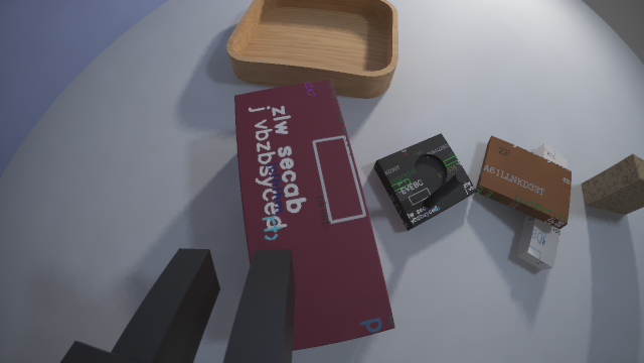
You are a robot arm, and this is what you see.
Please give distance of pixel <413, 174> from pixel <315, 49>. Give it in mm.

about 158 mm

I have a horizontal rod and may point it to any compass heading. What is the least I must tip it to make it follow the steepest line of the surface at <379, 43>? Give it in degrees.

about 0°

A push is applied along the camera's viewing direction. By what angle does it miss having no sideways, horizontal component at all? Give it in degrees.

about 21°

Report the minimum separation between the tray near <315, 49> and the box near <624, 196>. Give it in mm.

about 251 mm

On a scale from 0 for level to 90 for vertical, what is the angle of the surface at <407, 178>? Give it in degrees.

about 0°

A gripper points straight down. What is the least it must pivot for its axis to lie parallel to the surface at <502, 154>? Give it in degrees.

about 75°

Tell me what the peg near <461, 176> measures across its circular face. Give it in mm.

about 7 mm

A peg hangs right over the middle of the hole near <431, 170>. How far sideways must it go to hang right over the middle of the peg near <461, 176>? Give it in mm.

about 27 mm

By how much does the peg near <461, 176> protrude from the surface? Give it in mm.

about 53 mm

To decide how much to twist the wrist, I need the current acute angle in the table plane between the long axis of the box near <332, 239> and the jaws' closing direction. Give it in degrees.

about 81°

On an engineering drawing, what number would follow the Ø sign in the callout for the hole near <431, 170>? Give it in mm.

about 28 mm

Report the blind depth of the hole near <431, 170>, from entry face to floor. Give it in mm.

about 4 mm

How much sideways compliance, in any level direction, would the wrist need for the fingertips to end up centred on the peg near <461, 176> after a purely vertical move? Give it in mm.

about 123 mm

